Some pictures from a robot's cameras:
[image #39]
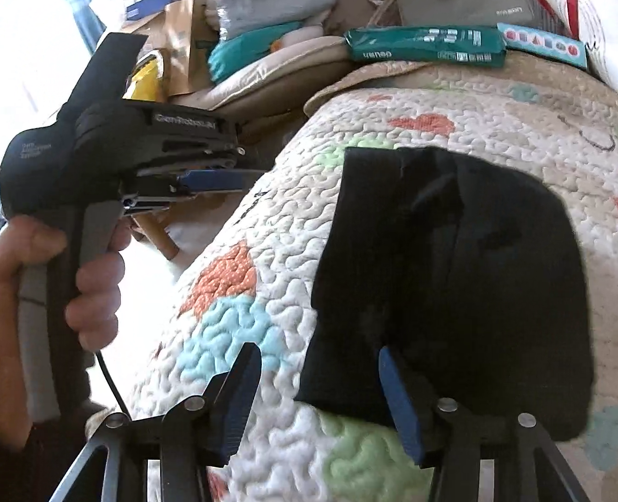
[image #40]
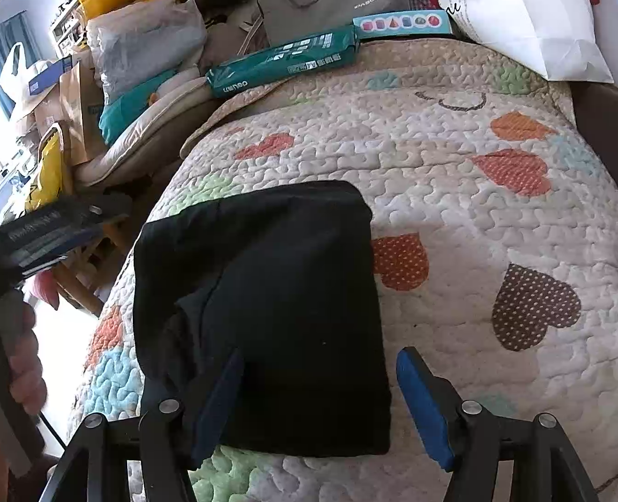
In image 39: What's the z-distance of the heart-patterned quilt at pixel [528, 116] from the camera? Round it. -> That's 30 centimeters.
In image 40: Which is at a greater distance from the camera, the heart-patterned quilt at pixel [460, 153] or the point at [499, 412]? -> It's the heart-patterned quilt at pixel [460, 153].
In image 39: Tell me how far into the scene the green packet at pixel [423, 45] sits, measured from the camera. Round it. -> It's roughly 40 centimeters from the lens.
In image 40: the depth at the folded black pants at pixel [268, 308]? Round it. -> Somewhere near 14 centimeters.
